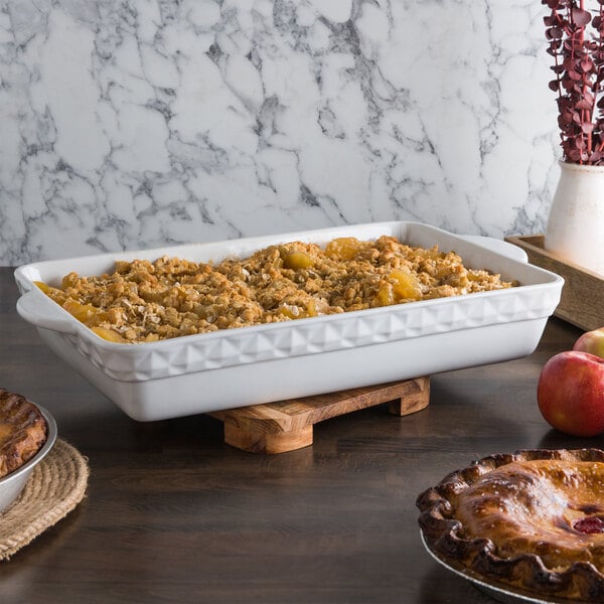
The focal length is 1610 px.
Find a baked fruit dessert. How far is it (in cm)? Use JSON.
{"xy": [262, 288], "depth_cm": 116.3}
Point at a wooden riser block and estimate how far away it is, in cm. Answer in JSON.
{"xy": [311, 412], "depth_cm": 106.0}
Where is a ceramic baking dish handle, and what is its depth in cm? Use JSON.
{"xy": [44, 312], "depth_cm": 104.9}
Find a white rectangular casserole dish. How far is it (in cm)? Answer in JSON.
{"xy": [301, 338], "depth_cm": 103.0}
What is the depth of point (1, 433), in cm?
96.0
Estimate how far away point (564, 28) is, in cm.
133.6
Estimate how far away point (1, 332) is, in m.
1.320
